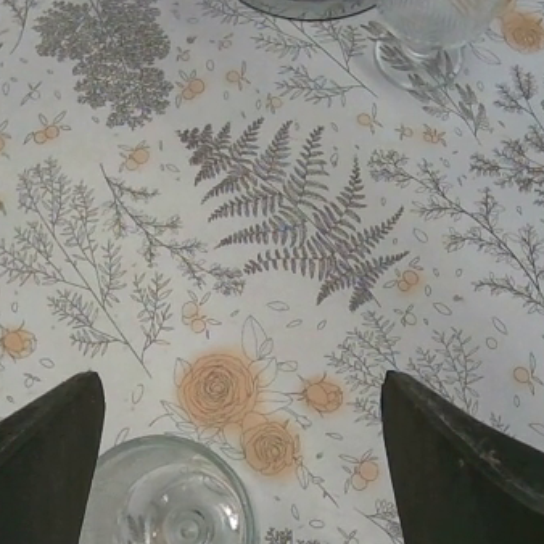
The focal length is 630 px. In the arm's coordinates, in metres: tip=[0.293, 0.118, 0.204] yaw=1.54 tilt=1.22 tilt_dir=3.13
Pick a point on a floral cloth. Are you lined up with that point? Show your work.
Floral cloth: at (32, 161)
Spot straight below the gripper: (258, 469)
Error right in the image ~ -0.140 m
Error up in the image ~ 0.184 m
Image right, in the arm's axes = (cos(yaw), sin(yaw)) = (cos(1.54), sin(1.54)) = (0.031, 1.000)
Image up, in the arm's axes = (-sin(yaw), cos(yaw)) = (-1.000, 0.031)
Move = error right * image right + error up * image up = -0.140 * (0.031, 1.000) + 0.184 * (-1.000, 0.031) = (-0.188, -0.134) m
New position = tip + move = (0.293, 0.118) + (-0.188, -0.134) = (0.105, -0.016) m
Distance to move = sqrt((-0.188)**2 + (-0.134)**2) = 0.231 m
Lined up (within 0.02 m)? 0.231 >= 0.02, so no
